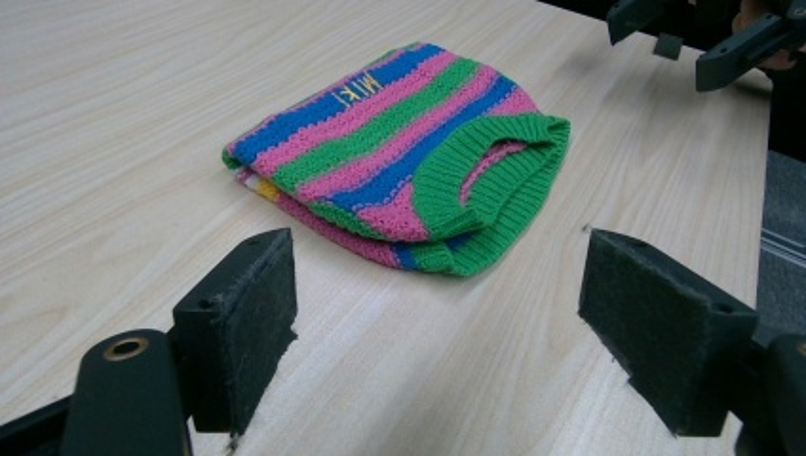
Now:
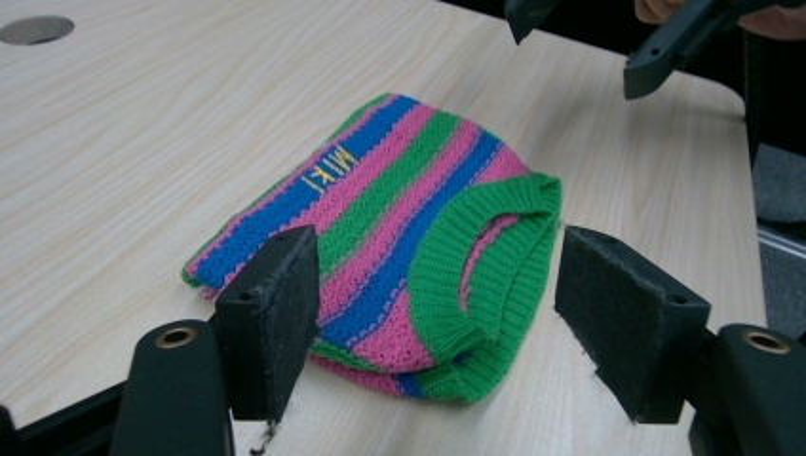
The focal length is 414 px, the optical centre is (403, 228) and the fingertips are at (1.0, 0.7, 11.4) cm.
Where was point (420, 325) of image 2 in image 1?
[420, 208]
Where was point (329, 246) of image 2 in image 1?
[349, 145]
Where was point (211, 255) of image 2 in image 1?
[248, 139]
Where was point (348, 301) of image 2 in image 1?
[359, 183]
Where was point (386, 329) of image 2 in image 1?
[390, 208]
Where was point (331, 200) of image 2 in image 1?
[355, 113]
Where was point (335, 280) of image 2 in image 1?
[350, 167]
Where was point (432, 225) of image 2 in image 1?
[443, 142]
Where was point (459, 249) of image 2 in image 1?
[464, 163]
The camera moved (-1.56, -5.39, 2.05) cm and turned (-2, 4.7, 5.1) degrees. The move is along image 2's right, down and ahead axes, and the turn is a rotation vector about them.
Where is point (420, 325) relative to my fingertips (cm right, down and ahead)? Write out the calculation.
Same point in image 1: (420, 208)
Lens distortion: small
Without the rotation = (420, 208) rotated by (2, -4.7, -5.1) degrees = (384, 194)
Shift in y = 194 − 325 = -131 px
Pixels from centre = 194 − 228 = -34 px
Depth = (focal length × move down − pixels from centre × move ahead) / shift = (414 × (-5.39) − (-34) × 2.05) / (-131) = (-2231.46 − (-69.7)) / (-131) = -2161.76 / (-131) = 16.5 cm
Right of the camera = (x − centre x) × depth / focal length = (420 − 403) × 16.5 / 414 = 0.7 cm
Down from the camera = (y − centre y) × depth / focal length = (325 − 228) × 16.5 / 414 = 3.9 cm
Offset = (right, down, depth) − fingertips = (0.7, 3.9, 16.5) − (1.0, 0.7, 11.4) = (-0.3, 3.2, 5.1) cm
Would the fingertips close on that exact spot? no
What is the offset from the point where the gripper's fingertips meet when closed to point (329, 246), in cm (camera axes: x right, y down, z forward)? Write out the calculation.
Same point in image 1: (349, 145)
Lens distortion: small
Without the rotation = (349, 145) rotated by (2, -4.7, -5.1) degrees = (305, 135)
Shift in y = 135 − 246 = -111 px
Pixels from centre = 135 − 228 = -93 px
Depth = (focal length × move down − pixels from centre × move ahead) / shift = (414 × (-5.39) − (-93) × 2.05) / (-111) = (-2231.46 − (-190.65)) / (-111) = -2040.81 / (-111) = 18.4 cm
Right of the camera = (x − centre x) × depth / focal length = (329 − 403) × 18.4 / 414 = -3.3 cm
Down from the camera = (y − centre y) × depth / focal length = (246 − 228) × 18.4 / 414 = 0.8 cm
Offset = (right, down, depth) − fingertips = (-3.3, 0.8, 18.4) − (1.0, 0.7, 11.4) = (-4.3, 0.1, 7.0) cm
Would the fingertips close on that exact spot? no
